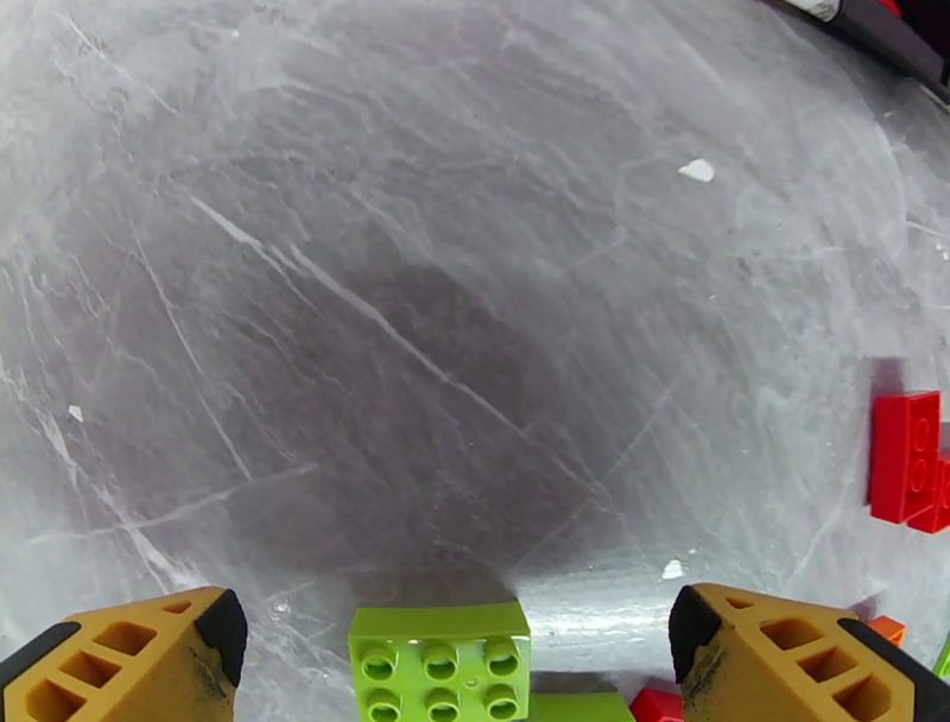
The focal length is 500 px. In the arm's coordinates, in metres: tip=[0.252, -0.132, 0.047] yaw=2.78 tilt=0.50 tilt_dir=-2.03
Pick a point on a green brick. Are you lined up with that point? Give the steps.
Green brick: at (439, 659)
Going straight down, the gripper lands at: (458, 552)
Offset right in the image ~ -0.007 m
Offset up in the image ~ -0.025 m
Image right, in the arm's axes = (cos(yaw), sin(yaw)) = (cos(2.78), sin(2.78)) = (-0.935, 0.354)
Image up, in the arm's axes = (-sin(yaw), cos(yaw)) = (-0.354, -0.935)
Move = offset right * image right + offset up * image up = -0.007 * (-0.935, 0.354) + (-0.025) * (-0.354, -0.935) = (0.015, 0.021) m
New position = tip + move = (0.252, -0.132) + (0.015, 0.021) = (0.267, -0.111) m
Distance to move = sqrt(0.015**2 + 0.021**2) = 0.026 m
Lined up (within 0.02 m)? 0.026 >= 0.02, so no
